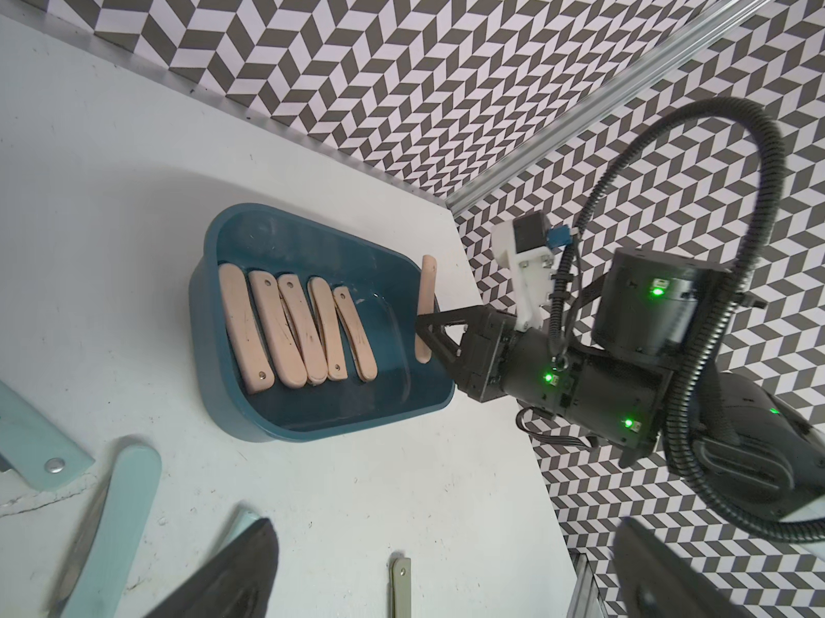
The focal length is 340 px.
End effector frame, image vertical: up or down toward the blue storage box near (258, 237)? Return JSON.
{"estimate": "up"}

